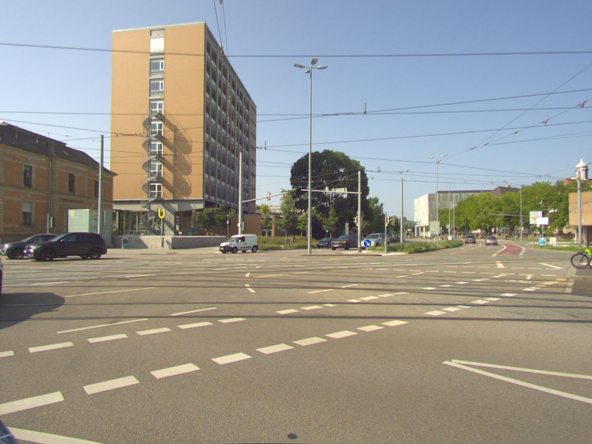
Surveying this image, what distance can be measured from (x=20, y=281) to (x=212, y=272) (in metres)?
7.04

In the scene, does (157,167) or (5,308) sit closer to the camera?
(5,308)

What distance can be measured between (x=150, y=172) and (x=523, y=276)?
5894cm

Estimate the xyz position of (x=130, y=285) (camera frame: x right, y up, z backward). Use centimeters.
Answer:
(-537, -201, -1162)

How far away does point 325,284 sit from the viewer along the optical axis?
12572mm

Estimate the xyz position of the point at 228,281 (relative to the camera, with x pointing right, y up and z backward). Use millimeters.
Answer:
(-2400, -2047, -13004)

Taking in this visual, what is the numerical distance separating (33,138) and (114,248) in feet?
106

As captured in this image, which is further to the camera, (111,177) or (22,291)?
(111,177)

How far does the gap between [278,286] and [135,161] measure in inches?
2405

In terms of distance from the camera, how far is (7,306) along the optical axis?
26.3 feet

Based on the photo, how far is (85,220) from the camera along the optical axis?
3803cm

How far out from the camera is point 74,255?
2138cm

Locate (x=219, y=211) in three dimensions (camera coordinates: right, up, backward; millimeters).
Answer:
(-12978, 1698, -61749)

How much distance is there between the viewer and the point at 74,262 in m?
21.6

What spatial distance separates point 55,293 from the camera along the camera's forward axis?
986 cm

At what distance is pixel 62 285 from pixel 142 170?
57.8 meters

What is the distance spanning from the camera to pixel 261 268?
18213 millimetres

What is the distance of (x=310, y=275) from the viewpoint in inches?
608

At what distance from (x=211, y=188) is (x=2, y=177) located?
114ft

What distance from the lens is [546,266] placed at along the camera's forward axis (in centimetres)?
2064

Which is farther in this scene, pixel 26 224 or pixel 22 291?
pixel 26 224

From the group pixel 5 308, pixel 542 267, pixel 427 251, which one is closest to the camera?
pixel 5 308

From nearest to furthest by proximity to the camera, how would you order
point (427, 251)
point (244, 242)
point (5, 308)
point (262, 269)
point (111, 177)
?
point (5, 308) < point (262, 269) < point (244, 242) < point (427, 251) < point (111, 177)
